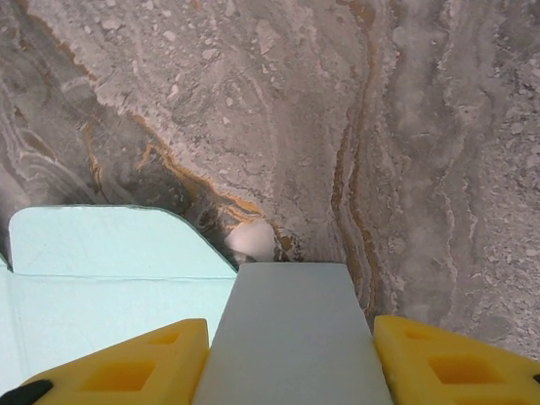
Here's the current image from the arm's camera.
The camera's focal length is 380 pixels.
**What distance separates the spot at pixel [83, 339] from the camera?
a. 240 millimetres
b. 170 millimetres**
b

**Estimate the extra distance from the camera to the spot at pixel [109, 174] compared with the spot at pixel [308, 44]. Answer in mm.**
21 millimetres.

**Report the depth value at the spot at pixel [234, 60].
a. 135 millimetres
b. 244 millimetres**
a

**Depth reading at the spot at pixel [99, 287]?
a. 161 millimetres
b. 229 millimetres
c. 79 millimetres
d. 113 millimetres**
a

**Along the viewing direction, how far away is the spot at pixel [52, 235]?
a. 41 millimetres
b. 149 millimetres
c. 21 millimetres
d. 78 millimetres**
b

**Is the spot at pixel [82, 274] in excess of 210 millimetres from the lens?
a. No
b. Yes**
a

**Taking depth into account, what's the distance between the spot at pixel [109, 174] and the spot at pixel [83, 339]?
a. 115 millimetres
b. 75 millimetres**
b

**Please determine how far apart the spot at pixel [234, 60] and the spot at pixel [52, 235] are.
a. 182 millimetres
b. 96 millimetres**
b

